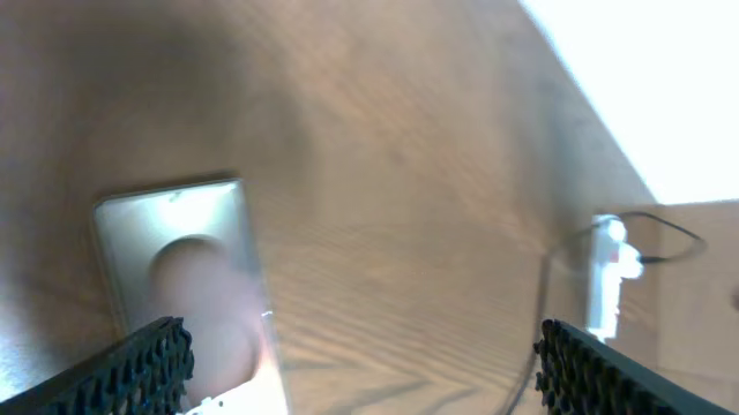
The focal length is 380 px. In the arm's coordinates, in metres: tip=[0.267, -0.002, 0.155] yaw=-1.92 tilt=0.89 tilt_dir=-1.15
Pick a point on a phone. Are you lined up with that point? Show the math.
Phone: at (176, 243)
Spot straight below the gripper: (180, 289)
Gap right in the image: about -0.005 m
Gap up in the image: about 0.027 m
Image right, in the arm's axes = (cos(yaw), sin(yaw)) = (cos(-1.92), sin(-1.92)) = (-0.342, -0.940)
Image up, in the arm's axes = (-sin(yaw), cos(yaw)) = (0.940, -0.342)
Move = gap right * image right + gap up * image up = -0.005 * (-0.342, -0.940) + 0.027 * (0.940, -0.342) = (0.027, -0.005) m
Goal = tip + move = (0.267, -0.002) + (0.027, -0.005) = (0.294, -0.007) m
Distance to move = sqrt(0.027^2 + (-0.005)^2) = 0.027 m
Lined up (within 0.02 m)? 0.027 >= 0.02, so no
